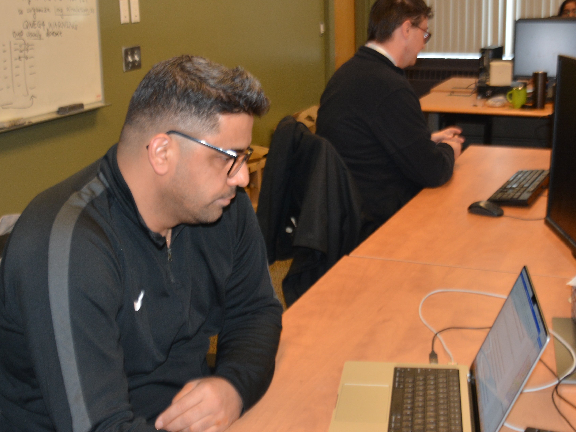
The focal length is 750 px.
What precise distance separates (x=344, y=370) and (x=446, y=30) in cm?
609

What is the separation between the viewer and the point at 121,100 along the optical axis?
354 centimetres

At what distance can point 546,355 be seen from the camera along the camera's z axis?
1415mm

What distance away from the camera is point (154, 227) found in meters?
1.30

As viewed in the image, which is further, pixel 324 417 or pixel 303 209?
pixel 303 209

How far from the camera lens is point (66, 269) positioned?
1.10 m

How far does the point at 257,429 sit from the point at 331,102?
1.80 m

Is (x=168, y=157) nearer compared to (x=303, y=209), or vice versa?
(x=168, y=157)

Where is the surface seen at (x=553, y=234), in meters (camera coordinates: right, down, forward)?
(0.73, 0.05, 2.10)

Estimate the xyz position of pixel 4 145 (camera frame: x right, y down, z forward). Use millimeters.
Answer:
(-1095, -272, 2885)

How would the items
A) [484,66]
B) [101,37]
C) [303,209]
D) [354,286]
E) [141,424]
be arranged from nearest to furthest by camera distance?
[141,424] < [354,286] < [303,209] < [101,37] < [484,66]

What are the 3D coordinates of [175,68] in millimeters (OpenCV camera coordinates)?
(-187, -245, 1238)

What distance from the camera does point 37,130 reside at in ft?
10.0

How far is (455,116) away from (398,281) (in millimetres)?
2969

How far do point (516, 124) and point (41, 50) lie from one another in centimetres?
279

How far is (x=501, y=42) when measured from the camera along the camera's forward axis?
686 centimetres

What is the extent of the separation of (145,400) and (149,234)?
286 millimetres

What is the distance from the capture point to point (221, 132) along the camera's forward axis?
1233 millimetres

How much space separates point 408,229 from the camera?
86.6 inches

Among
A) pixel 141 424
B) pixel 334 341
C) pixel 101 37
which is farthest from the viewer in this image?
pixel 101 37

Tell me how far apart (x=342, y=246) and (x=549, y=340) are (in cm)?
96

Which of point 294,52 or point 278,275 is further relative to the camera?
point 294,52

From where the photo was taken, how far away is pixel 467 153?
126 inches
